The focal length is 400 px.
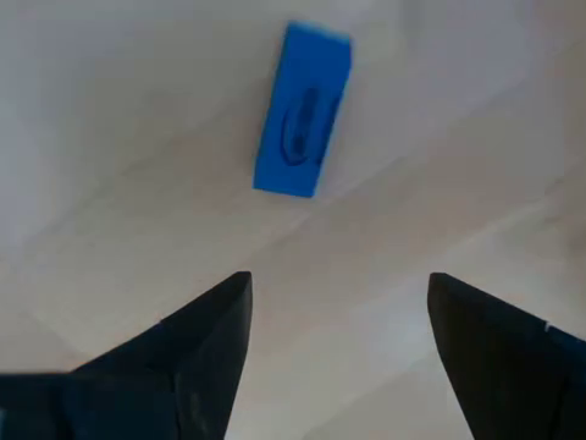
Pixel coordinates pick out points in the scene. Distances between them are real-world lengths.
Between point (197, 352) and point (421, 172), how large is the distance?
0.107m

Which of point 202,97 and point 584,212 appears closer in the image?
point 202,97

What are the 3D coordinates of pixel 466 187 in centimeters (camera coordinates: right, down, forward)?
(6.6, -1.2, 14.8)

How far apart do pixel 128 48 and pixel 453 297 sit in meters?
0.107

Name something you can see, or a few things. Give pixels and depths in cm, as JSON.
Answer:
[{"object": "small blue block", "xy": [303, 110], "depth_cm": 12.3}]

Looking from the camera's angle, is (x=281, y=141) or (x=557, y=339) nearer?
(x=557, y=339)

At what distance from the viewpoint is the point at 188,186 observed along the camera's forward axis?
128mm

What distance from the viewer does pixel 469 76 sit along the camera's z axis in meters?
0.130

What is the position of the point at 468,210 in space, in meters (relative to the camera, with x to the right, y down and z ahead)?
(0.069, -0.004, 0.153)

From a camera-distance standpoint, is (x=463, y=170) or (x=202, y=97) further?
(x=463, y=170)

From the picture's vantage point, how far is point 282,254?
145mm

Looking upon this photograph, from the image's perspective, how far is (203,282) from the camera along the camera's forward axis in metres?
0.144

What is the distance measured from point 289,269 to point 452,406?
0.128 meters

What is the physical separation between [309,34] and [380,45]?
2.3cm

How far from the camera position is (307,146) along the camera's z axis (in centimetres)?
12.8

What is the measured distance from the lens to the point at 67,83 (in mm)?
110

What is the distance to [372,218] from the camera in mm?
146

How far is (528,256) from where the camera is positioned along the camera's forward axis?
6.64 inches
